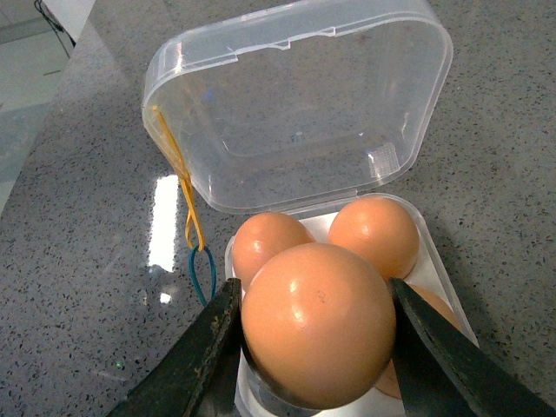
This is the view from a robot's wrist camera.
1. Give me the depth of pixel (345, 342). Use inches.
3.0 inches
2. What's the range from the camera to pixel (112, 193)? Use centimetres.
27.1 centimetres
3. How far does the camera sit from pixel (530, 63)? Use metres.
0.263 metres
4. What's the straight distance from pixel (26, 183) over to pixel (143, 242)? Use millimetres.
148 millimetres
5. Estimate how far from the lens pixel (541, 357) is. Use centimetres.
15.5 centimetres
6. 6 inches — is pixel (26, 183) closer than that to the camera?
no
